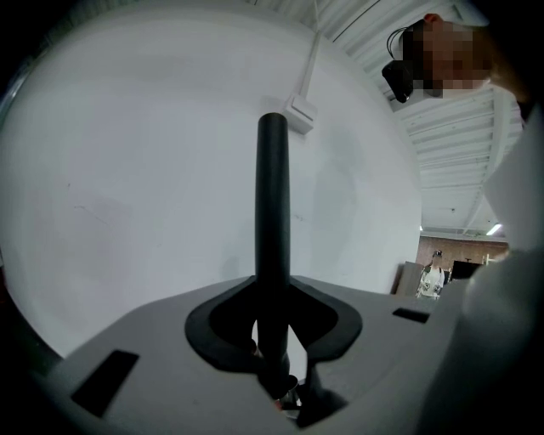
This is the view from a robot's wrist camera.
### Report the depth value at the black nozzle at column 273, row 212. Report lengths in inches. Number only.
3.2

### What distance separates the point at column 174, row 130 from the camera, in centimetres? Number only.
19.7

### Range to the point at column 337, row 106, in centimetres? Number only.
38.4

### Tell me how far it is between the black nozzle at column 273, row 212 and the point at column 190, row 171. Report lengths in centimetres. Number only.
22.5

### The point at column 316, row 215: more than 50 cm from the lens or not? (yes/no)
no

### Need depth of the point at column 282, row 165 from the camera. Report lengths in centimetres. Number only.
8.3

